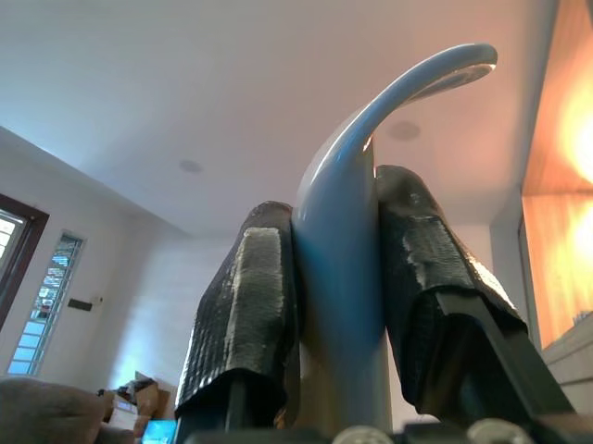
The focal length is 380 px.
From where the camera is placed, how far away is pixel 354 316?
7.4 cm

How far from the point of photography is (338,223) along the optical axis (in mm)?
75

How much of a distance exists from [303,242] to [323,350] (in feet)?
0.07

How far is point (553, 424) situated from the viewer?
0.274 ft

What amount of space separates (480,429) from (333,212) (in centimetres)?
7.0

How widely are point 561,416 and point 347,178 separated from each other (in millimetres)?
70

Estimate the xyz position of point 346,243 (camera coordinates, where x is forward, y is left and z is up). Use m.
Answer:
(0.075, -0.010, -0.005)

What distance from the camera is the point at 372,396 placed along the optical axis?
79 millimetres

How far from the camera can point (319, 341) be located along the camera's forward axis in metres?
0.08

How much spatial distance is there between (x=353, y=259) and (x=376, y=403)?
0.107ft

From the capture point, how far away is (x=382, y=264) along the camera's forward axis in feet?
0.25

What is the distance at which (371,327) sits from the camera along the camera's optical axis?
0.245 ft

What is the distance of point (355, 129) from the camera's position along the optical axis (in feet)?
0.25

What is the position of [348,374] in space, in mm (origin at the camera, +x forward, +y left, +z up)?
(76, -11, -32)

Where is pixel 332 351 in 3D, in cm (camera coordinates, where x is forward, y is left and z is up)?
(7.6, -0.7, -2.7)

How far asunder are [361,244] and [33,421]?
1.04 m

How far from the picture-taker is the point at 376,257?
0.07 meters
